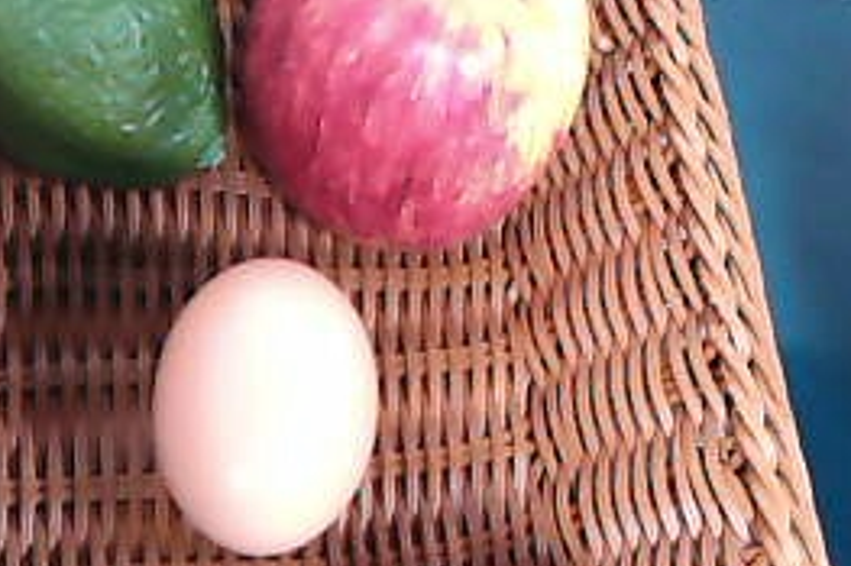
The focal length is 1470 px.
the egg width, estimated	4.2 cm
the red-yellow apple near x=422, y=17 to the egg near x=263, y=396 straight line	7.7 cm
